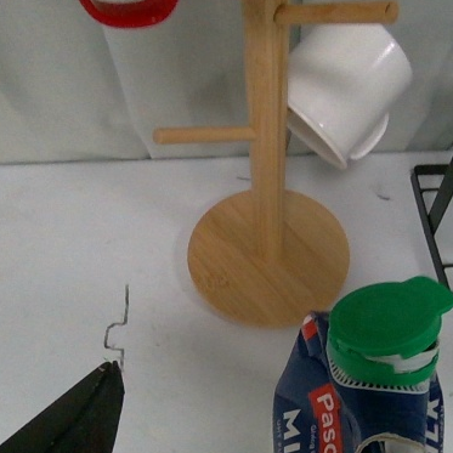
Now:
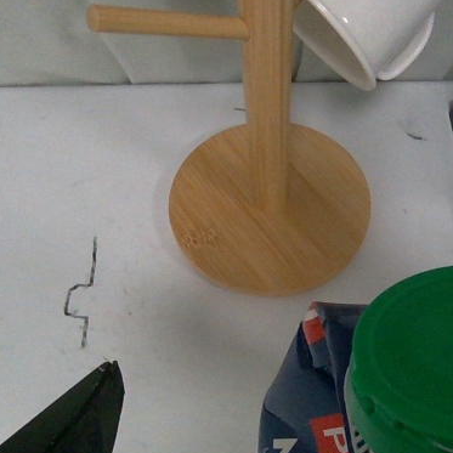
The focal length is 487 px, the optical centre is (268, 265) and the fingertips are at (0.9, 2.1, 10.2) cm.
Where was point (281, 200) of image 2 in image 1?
[278, 252]
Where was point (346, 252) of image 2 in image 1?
[331, 290]
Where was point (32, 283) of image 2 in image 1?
[77, 323]
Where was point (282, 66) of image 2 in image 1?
[279, 156]
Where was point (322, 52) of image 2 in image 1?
[307, 141]
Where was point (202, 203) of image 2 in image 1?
[214, 255]
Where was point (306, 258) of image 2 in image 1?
[299, 296]
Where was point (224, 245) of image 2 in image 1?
[233, 288]
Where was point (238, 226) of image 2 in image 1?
[244, 273]
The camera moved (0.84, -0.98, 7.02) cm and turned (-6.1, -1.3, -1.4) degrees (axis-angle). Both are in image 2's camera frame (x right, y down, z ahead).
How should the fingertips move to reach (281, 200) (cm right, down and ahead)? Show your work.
In image 1: (278, 252)
Lens distortion: small
Without the rotation = (278, 252) rotated by (6.1, 1.3, 1.4) degrees = (290, 200)
Shift in x = 290 - 281 = 9 px, too small to triangulate
Depth ≈ 28.2 cm
Right of the camera = (x - centre x) × depth / focal length = (281 - 268) × 28.2 / 487 = 0.8 cm
Down from the camera = (y - centre y) × depth / focal length = (200 - 265) × 28.2 / 487 = -3.8 cm
Offset = (right, down, depth) - fingertips = (0.8, -3.8, 28.2) - (0.9, 2.1, 10.2) = (-0.1, -5.9, 18.0) cm
If I closed now, would that point be between the fingertips? no
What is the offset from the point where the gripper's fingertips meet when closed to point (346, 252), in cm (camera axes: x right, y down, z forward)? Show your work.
In image 1: (331, 290)
Lens distortion: small, but the shift is too small to rely on once the turn is undone
Depth ≈ 28.2 cm
Right of the camera = (x - centre x) × depth / focal length = (346 - 268) × 28.2 / 487 = 4.5 cm
Down from the camera = (y - centre y) × depth / focal length = (252 - 265) × 28.2 / 487 = -0.8 cm
Offset = (right, down, depth) - fingertips = (4.5, -0.8, 28.2) - (0.9, 2.1, 10.2) = (3.6, -2.9, 18.0) cm
If I closed now, would that point be between the fingertips? no
